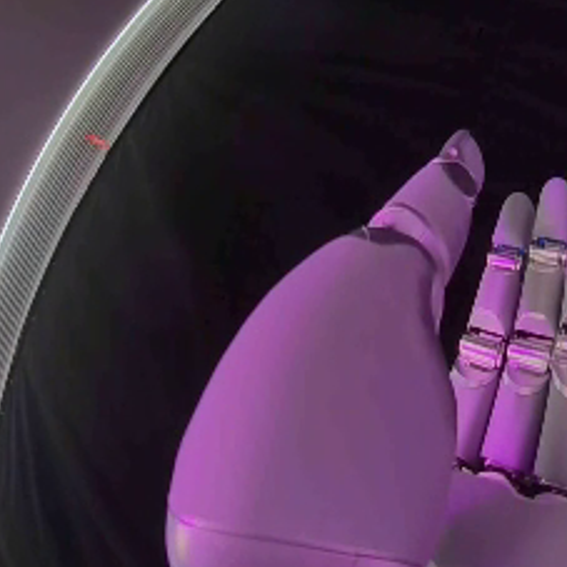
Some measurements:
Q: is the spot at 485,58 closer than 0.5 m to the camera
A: no
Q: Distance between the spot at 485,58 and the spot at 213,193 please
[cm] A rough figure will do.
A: Roughly 79 cm in a straight line.
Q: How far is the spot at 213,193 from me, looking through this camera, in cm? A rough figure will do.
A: Its depth is about 97 cm.
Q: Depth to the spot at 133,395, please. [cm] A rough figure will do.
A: Estimated at 90 cm.
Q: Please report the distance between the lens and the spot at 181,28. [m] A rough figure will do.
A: 1.54 m or so.
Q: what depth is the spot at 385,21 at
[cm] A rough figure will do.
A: The camera is 90 cm from the spot at 385,21.
